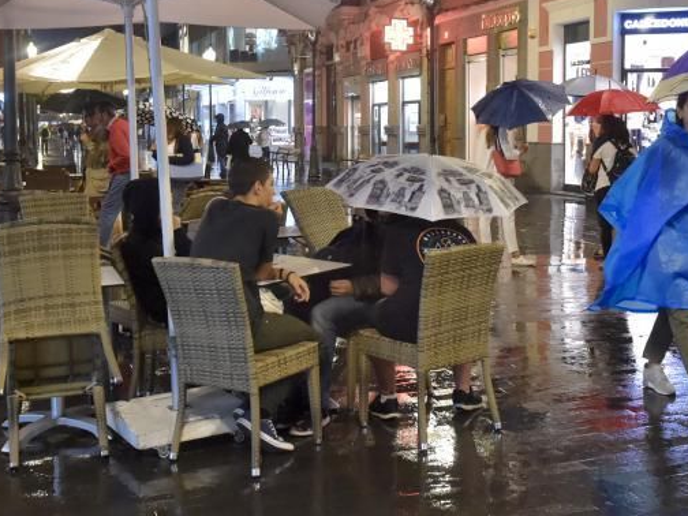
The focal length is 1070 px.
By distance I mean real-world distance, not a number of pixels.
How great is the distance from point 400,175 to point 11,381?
2.08 m

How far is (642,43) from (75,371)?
680 inches

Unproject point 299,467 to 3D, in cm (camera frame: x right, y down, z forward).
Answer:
(-20, 94, 485)

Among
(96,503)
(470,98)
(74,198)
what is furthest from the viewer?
(470,98)

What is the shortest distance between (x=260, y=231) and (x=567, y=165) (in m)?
18.1

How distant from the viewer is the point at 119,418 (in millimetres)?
5197

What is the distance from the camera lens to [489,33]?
84.0ft

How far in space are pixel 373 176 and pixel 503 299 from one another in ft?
13.7

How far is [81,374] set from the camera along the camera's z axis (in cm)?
537

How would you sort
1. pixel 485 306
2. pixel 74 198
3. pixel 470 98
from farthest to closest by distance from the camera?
pixel 470 98, pixel 74 198, pixel 485 306

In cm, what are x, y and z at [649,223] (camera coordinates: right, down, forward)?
(160, -18, 555)

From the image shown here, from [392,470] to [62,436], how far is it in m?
1.70

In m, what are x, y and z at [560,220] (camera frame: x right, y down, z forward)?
(3.44, -0.60, 16.91)

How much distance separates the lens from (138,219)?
18.8 feet

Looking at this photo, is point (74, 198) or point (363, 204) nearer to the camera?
point (363, 204)

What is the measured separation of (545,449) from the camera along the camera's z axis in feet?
16.7

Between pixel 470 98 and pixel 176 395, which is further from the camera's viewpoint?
pixel 470 98

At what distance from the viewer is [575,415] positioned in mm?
5682

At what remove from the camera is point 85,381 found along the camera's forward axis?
5.28 meters

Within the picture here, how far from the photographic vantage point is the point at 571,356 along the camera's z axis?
7091 millimetres

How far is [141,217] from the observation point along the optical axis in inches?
225

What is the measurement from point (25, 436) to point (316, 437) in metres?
1.39

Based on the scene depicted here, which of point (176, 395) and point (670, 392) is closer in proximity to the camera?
point (176, 395)
